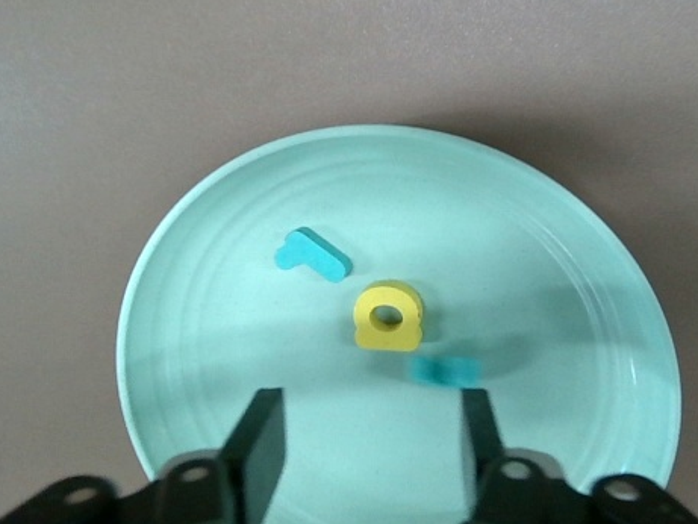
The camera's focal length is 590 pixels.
<question>I want to know how far the round shallow pale mint-green plate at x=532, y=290 is from the camera. Measure in inches. Number only.</question>
<answer>8.0</answer>
<question>Lateral shift needed to align the end effector with the round shallow pale mint-green plate, in inches? Number only. Use signs: + is right.</question>
<answer>2.1</answer>
